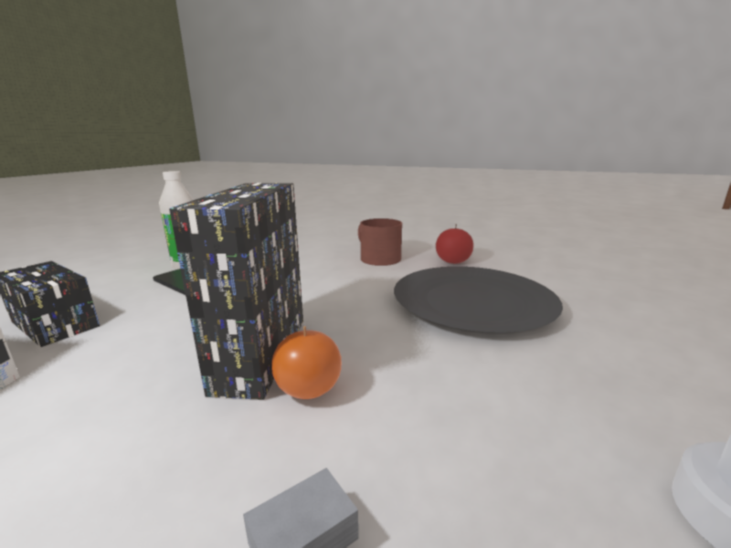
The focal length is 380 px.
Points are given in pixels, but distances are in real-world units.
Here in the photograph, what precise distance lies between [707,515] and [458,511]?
156 mm

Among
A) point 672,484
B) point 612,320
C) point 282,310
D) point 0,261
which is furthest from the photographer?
point 0,261

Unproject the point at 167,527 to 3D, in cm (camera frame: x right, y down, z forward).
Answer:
(-13.5, 17.3, 25.6)

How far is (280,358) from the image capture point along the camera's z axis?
357 mm

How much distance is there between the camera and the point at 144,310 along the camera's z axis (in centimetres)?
57.4

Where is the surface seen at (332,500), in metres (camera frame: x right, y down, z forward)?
(-0.022, 0.148, 0.245)

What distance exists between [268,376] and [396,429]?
0.141m

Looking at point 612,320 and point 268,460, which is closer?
point 268,460

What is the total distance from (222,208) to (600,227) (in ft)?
3.511

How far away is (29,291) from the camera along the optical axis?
45.3cm

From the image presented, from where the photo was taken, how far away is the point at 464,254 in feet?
2.407

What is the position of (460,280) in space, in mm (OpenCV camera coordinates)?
(167, 12, 663)

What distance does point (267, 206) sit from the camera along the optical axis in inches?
14.69

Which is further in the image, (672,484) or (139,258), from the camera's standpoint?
(139,258)

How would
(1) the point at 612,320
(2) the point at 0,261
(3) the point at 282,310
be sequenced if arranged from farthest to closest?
(2) the point at 0,261
(1) the point at 612,320
(3) the point at 282,310

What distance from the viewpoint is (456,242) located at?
2.385ft

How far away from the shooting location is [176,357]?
1.480ft

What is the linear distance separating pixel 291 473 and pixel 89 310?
0.397m

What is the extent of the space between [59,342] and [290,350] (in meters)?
0.348

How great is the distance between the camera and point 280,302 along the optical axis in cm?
42.5

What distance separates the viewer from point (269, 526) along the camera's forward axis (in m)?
0.229

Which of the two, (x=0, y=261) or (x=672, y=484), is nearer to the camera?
(x=672, y=484)

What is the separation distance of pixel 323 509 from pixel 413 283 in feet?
1.415
